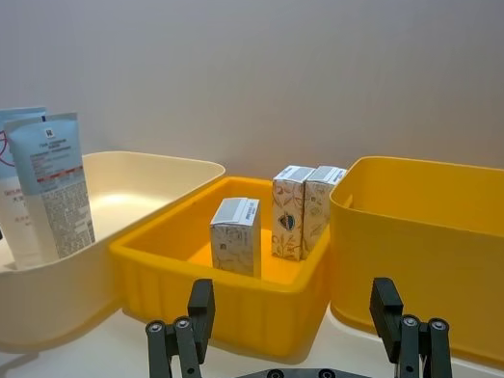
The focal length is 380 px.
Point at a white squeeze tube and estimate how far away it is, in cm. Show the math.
Pixel: (44, 143)
Endpoints: (24, 193), (85, 181)
Apparent size = sqrt((85 - 24)^2 + (193 - 181)^2) = 62 px
Physical size ≈ 5.6 cm
Depth = focal length * physical size / apparent size = 380 * 5.6 / 62 = 34.3 cm
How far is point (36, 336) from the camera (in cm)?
31.1
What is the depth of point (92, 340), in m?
0.33
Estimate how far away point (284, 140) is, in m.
0.52
